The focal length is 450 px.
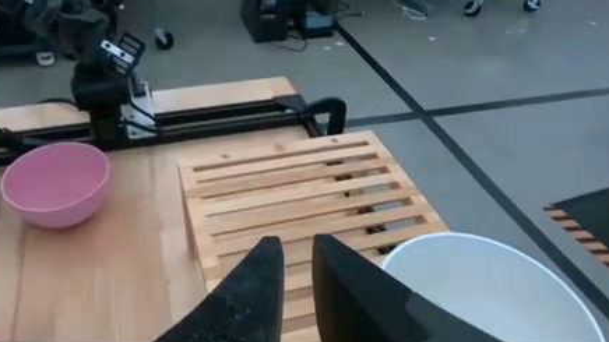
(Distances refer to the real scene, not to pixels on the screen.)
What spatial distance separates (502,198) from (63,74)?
8.186ft

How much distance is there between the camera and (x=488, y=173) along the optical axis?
2263mm

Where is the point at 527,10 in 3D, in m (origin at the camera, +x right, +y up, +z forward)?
(1.854, 1.352, 4.044)

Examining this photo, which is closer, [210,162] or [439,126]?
[210,162]

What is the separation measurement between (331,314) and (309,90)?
268.0 centimetres

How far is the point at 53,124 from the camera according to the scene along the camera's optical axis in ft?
2.661

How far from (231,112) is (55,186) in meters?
0.359

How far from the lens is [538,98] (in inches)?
113.07

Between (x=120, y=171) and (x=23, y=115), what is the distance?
0.279 metres

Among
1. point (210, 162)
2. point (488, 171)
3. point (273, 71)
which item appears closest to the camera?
point (210, 162)

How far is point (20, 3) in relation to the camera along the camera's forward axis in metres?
0.493

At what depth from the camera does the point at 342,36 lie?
333.7 cm

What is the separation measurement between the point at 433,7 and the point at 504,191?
7.520ft

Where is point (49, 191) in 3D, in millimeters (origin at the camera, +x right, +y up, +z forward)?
(-392, -32, 649)

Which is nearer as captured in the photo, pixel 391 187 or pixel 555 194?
pixel 391 187

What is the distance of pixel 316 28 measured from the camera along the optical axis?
10.722ft

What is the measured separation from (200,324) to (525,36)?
403.1 centimetres

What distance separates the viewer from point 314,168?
543 mm

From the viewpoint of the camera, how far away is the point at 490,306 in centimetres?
38.2

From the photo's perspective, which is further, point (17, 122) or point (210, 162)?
point (17, 122)

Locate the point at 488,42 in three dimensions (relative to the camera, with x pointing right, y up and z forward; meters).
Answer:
(1.314, 0.931, 3.452)

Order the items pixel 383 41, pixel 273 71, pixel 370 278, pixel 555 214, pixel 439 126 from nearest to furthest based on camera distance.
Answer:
1. pixel 370 278
2. pixel 555 214
3. pixel 439 126
4. pixel 273 71
5. pixel 383 41

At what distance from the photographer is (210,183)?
499mm
